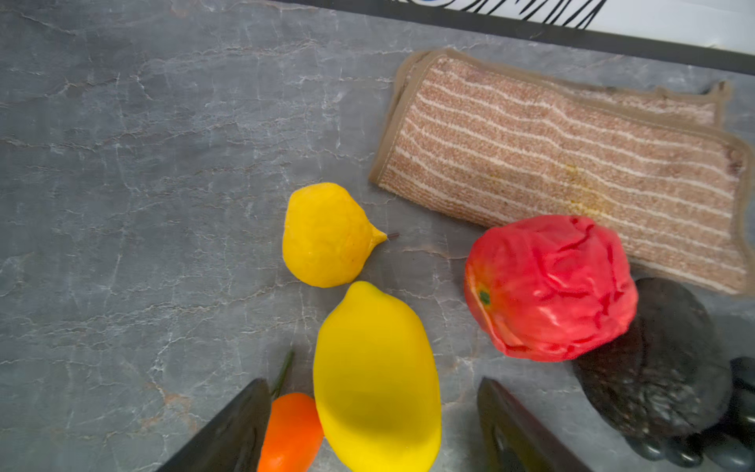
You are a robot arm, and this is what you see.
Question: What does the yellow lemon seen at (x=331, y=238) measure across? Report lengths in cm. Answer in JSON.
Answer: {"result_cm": 4.9}

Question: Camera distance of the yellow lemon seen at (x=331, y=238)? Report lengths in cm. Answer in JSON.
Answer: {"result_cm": 13.1}

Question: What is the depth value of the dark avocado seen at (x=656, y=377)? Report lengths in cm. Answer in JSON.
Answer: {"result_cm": 11.9}

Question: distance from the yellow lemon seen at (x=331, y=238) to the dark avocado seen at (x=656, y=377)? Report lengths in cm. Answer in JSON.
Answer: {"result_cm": 16.1}

